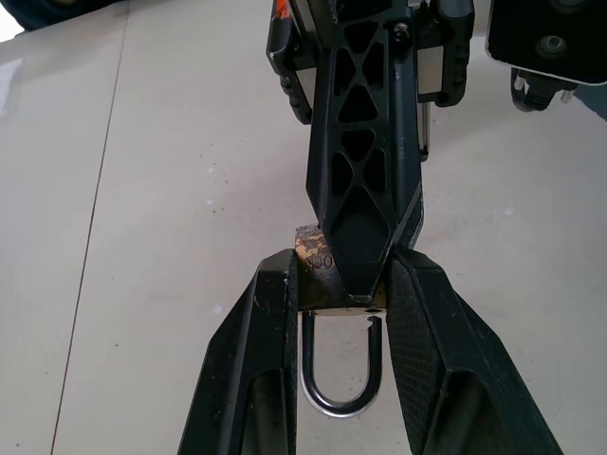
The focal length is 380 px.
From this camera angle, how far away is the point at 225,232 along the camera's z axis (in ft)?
0.824

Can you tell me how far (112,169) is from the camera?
1.050ft

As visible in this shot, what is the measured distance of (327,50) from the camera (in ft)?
0.356

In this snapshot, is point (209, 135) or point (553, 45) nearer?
point (553, 45)

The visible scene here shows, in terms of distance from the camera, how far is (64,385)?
0.210 m

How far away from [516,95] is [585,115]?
0.484ft

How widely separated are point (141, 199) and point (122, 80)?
0.683ft

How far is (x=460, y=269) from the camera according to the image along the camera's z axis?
0.204m

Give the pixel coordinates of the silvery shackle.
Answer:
[340,373]

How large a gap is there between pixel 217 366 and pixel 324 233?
0.042m

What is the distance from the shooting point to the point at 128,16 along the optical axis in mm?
530

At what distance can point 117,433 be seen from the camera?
0.617ft

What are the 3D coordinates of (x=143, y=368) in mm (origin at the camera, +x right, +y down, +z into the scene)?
(-89, 78, 206)

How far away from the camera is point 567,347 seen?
0.172 m

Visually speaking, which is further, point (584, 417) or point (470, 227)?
point (470, 227)

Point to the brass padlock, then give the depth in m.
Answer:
(317,254), 0.092 m

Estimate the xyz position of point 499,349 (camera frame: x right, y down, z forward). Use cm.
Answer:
(3.3, 2.0, 6.2)

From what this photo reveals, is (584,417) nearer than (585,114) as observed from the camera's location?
Yes

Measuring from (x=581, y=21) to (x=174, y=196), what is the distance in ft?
0.830
